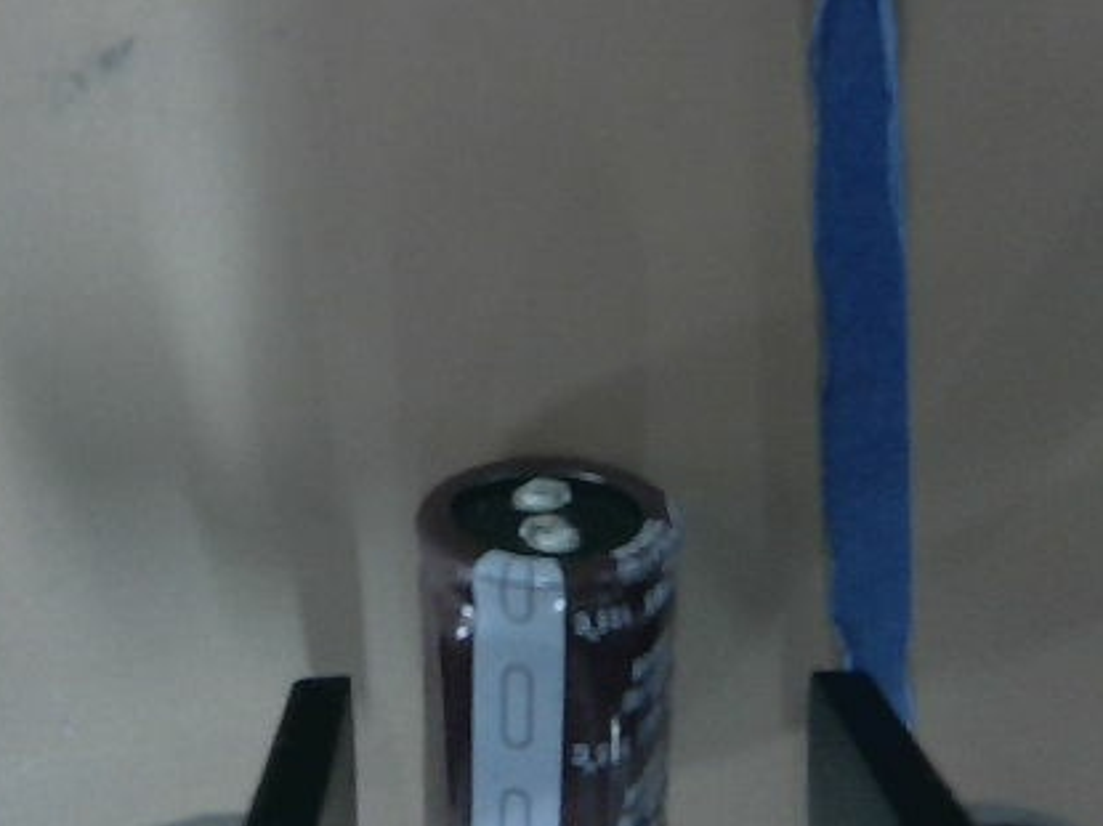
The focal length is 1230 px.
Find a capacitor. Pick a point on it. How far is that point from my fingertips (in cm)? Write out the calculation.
Where the fingertips would meet: at (575, 740), depth ≈ 16.0 cm
Capacitor: at (546, 553), depth ≈ 13.3 cm
Forward = object depth - fingertip depth = 13.3 - 16.0 = -2.7 cm
Right of the fingertips ≈ -0.5 cm
Down from the fingertips ≈ -3.0 cm
Straight-line distance = sqrt(forward^2 + right^2 + down^2) = sqrt((-2.7)^2 + (-0.5)^2 + (-3.0)^2) = 4.1 cm
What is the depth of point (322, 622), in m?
0.16
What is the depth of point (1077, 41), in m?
0.14
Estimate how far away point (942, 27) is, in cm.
13.9
